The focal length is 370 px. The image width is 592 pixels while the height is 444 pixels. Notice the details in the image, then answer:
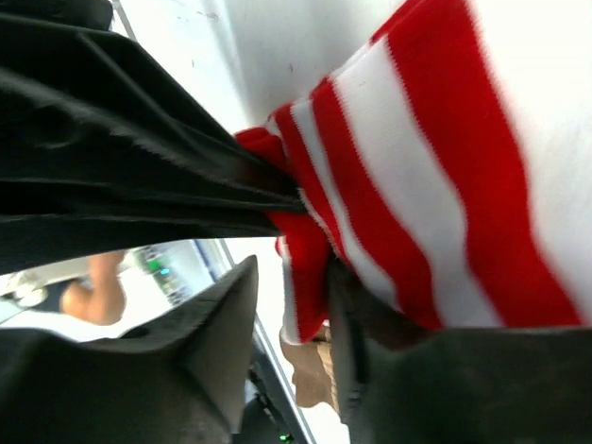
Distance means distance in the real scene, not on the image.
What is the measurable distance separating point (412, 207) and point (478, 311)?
0.031 metres

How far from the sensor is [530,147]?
0.214 feet

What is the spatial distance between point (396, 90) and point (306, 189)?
1.84 inches

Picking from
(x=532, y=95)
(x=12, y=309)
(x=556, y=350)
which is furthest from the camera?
(x=12, y=309)

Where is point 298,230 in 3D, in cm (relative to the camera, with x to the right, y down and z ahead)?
(0.1, 0.3, 12.4)

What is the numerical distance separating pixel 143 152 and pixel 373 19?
6.0 cm

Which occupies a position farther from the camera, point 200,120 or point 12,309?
point 12,309

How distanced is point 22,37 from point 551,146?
0.112m

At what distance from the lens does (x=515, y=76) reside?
62 mm

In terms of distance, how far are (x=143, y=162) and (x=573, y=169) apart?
0.086 m

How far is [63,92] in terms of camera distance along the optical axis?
0.100 m

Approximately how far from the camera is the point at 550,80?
58mm

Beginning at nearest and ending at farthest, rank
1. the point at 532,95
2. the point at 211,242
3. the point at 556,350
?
the point at 556,350, the point at 532,95, the point at 211,242

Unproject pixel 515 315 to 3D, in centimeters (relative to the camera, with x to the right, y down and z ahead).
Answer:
(5.0, 2.1, 8.4)

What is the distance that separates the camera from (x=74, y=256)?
0.295ft

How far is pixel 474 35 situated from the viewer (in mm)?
64

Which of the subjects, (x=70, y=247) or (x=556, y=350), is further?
(x=70, y=247)

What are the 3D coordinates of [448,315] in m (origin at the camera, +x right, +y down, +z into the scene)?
(0.041, 0.025, 0.098)

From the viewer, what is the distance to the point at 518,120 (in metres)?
0.065

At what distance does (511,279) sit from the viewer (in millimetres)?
81

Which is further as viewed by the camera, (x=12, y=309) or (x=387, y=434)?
(x=12, y=309)

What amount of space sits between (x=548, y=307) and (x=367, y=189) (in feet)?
0.159

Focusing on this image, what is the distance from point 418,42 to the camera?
0.071 m
